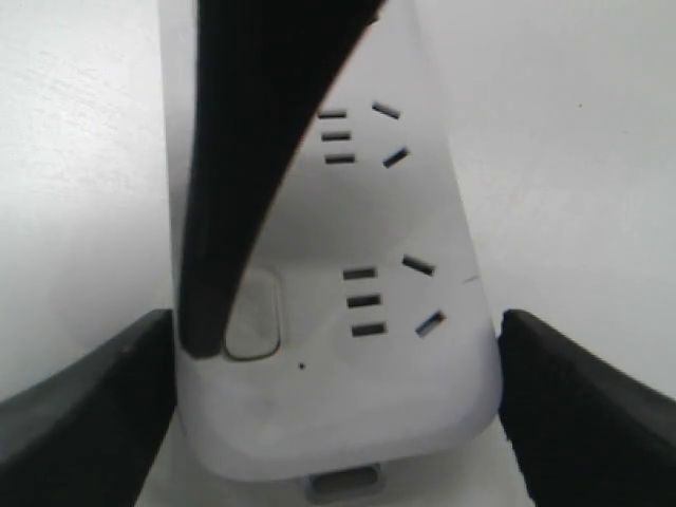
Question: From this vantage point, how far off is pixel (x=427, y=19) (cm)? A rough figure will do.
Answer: Depth: 18 centimetres.

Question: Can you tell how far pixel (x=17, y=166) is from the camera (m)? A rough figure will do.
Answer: Maybe 0.14 metres.

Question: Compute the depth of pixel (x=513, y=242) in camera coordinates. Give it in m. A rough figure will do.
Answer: Looks like 0.16 metres.

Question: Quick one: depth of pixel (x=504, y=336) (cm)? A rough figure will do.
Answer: That's 12 centimetres.

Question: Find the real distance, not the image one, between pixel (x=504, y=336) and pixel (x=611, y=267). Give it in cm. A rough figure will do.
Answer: That's roughly 6 centimetres.

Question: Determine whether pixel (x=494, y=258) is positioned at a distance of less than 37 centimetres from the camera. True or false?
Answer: True.

